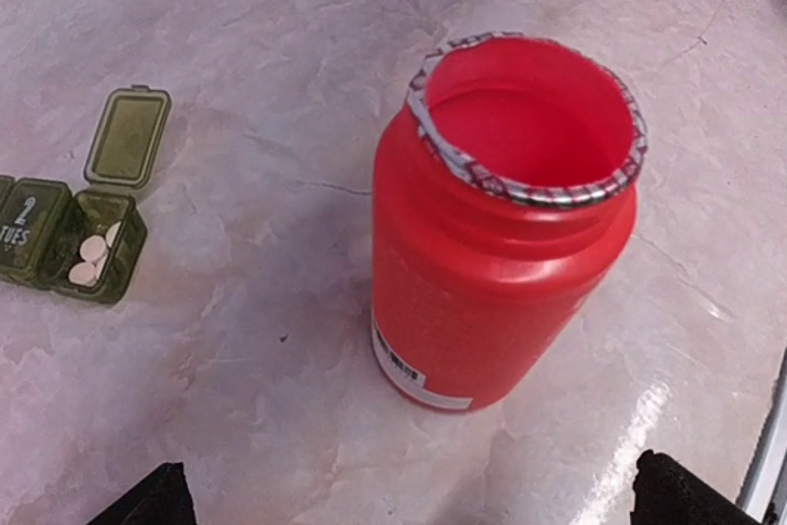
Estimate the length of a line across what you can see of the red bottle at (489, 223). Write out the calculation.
Physical size ≈ 4.6 cm
Endpoints: (372, 205), (624, 245)
Apparent size = √((624 - 372)² + (245 - 205)²) = 255 px
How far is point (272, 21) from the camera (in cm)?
26.1
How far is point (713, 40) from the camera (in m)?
0.289
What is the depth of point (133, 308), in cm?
16.7
